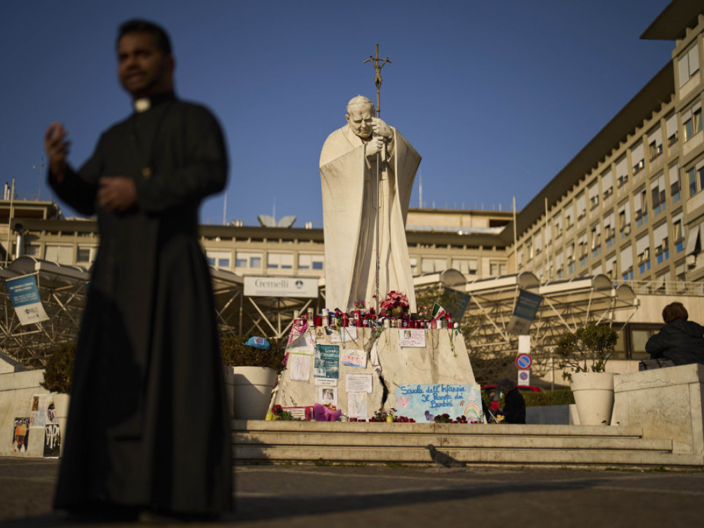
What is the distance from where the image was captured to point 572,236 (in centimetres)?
6263

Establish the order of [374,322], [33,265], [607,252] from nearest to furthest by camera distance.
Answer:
1. [374,322]
2. [33,265]
3. [607,252]

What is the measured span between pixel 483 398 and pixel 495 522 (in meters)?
14.3

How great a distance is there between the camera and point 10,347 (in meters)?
45.1

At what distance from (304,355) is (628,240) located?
43.8 m

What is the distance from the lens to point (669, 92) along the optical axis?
47.5 meters

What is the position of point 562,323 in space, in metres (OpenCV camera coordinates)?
(12.07, 3.42, 45.13)

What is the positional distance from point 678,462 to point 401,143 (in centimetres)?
830

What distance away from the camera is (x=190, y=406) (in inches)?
132

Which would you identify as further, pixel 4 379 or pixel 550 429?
pixel 4 379

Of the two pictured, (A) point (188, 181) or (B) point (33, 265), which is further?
(B) point (33, 265)

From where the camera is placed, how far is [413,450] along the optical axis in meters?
8.93

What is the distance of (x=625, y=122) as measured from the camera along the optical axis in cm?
5257

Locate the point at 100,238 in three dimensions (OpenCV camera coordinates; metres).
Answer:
(-1.14, -0.12, 3.58)

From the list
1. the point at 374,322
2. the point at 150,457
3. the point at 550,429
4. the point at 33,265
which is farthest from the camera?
the point at 33,265

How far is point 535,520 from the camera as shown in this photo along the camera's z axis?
12.3 ft

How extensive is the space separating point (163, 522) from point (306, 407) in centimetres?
887

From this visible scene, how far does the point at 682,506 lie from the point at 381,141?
10874 mm

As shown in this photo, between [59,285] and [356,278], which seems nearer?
[356,278]

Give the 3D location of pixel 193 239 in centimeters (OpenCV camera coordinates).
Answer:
(-72, -11, 360)

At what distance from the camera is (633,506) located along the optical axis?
4.46 meters

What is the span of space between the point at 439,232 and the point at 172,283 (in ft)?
240

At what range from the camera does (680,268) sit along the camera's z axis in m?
44.5
